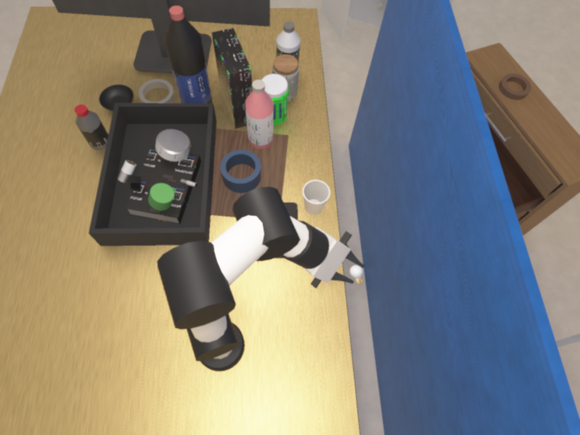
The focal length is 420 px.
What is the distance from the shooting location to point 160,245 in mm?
1028

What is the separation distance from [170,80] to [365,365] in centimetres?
126.9

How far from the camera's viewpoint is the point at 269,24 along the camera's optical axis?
119.9 centimetres

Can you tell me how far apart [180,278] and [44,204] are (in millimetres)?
744

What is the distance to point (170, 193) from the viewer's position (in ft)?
3.310

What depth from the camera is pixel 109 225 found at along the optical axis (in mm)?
1043

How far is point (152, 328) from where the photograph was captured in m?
0.940

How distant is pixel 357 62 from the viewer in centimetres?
242.8

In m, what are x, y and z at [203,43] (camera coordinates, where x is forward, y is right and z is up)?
(1.324, -0.271, 0.543)

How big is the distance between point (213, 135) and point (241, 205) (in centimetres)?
55.6

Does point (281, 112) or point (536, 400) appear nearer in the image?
point (536, 400)

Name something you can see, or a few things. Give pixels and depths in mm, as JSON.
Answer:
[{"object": "jar", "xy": [288, 72], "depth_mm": 1140}, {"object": "cylinder", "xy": [161, 196], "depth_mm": 995}, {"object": "bulb", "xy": [357, 273], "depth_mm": 822}, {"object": "cup", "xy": [315, 195], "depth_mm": 1083}]

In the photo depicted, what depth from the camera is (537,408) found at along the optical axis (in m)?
0.666

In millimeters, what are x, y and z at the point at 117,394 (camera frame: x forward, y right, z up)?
(878, -359, -368)

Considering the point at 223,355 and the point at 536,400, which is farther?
the point at 223,355

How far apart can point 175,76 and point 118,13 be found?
11.77 inches

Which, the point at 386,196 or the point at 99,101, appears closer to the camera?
the point at 99,101

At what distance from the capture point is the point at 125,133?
116.9 cm
